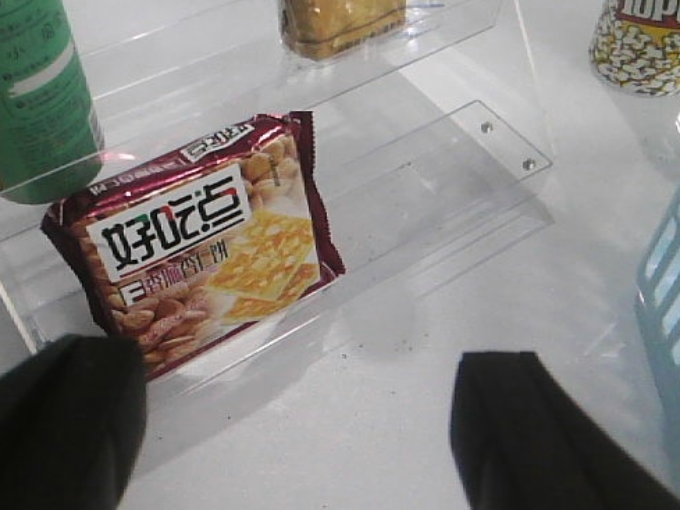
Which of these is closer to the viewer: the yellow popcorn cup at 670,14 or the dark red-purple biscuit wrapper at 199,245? dark red-purple biscuit wrapper
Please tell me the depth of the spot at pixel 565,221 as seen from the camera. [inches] 19.3
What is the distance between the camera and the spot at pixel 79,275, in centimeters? 33.1
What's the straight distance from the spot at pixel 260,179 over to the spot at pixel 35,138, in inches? 4.3
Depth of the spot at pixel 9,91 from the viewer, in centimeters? 28.9
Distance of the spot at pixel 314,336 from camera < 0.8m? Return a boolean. True
